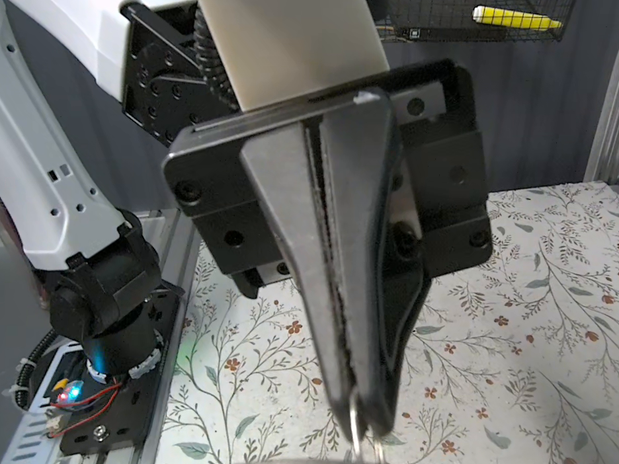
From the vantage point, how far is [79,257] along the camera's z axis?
43.3cm

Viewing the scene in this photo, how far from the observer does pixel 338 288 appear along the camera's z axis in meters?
0.100

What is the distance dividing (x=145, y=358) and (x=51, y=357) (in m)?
0.119

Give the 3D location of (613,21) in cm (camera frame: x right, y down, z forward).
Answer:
(49.9, -32.8, 65.6)

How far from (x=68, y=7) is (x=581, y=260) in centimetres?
60.8

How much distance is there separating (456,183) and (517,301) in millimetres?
442

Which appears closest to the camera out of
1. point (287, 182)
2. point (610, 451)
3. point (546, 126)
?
point (287, 182)

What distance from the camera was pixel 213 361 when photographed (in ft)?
1.697

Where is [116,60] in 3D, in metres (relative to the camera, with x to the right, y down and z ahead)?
(-0.100, -0.087, 0.273)

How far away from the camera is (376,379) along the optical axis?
8.8cm

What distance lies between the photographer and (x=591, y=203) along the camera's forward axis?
2.247ft

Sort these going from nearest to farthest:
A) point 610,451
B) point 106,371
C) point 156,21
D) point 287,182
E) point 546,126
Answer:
point 287,182 < point 156,21 < point 610,451 < point 106,371 < point 546,126

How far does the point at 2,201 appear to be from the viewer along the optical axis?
0.414 metres

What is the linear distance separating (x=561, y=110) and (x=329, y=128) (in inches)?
30.09

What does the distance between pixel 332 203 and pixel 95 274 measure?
0.371 m

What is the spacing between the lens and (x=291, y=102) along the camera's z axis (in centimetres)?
15.2

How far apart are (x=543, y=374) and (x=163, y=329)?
429 mm

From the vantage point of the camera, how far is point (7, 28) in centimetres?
38.6

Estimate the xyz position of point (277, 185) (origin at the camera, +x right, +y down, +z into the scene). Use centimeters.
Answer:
(-0.7, -1.1, 12.3)

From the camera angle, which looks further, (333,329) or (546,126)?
(546,126)

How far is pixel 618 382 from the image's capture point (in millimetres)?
410

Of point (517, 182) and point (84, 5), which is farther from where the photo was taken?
point (517, 182)

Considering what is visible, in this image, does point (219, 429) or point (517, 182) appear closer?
point (219, 429)
